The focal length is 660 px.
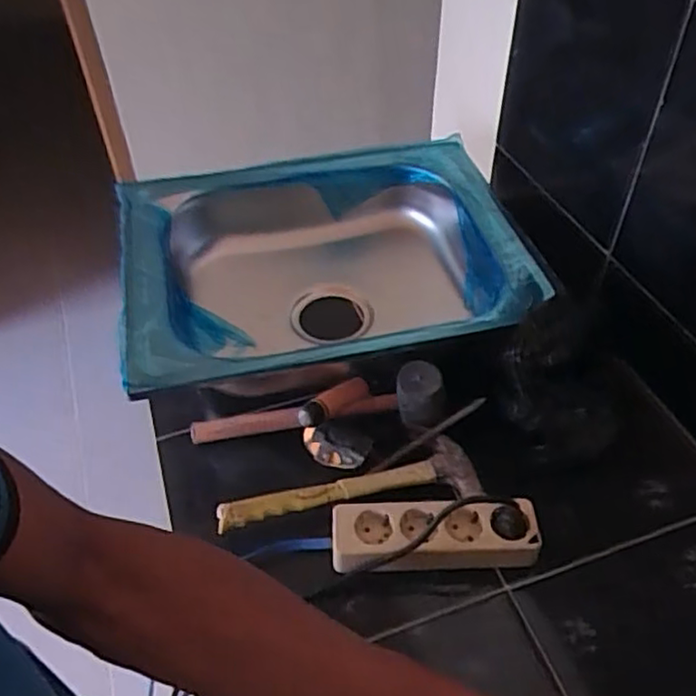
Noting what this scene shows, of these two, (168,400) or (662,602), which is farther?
(168,400)

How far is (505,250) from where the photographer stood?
849 mm

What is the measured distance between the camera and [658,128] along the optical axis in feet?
2.458

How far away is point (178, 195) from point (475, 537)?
64.7cm

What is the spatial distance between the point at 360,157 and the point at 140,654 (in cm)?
80.6

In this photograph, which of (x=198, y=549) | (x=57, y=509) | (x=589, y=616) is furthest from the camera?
(x=589, y=616)

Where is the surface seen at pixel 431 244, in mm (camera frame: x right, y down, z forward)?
(125, -155, 986)

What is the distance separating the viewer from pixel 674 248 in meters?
0.853

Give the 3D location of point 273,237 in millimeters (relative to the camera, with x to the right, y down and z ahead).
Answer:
(-114, -168, 1008)

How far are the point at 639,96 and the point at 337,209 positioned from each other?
18.47 inches

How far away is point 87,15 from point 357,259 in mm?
1324

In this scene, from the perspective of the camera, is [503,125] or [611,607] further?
[503,125]

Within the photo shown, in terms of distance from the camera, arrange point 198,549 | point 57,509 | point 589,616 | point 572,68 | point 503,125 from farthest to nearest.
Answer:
point 503,125, point 572,68, point 589,616, point 198,549, point 57,509

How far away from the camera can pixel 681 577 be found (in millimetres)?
650

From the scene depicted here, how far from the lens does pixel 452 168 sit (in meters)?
0.990

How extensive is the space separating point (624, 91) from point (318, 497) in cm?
71.6

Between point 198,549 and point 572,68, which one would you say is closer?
point 198,549

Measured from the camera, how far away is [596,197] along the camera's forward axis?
3.639 feet

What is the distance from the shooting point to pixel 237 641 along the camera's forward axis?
0.367m

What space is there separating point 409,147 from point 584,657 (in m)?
0.737

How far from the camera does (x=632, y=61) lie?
2.908ft

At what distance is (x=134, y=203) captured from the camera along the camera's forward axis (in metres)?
0.920

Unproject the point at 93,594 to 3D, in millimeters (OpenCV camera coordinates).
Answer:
(-134, 130, 350)
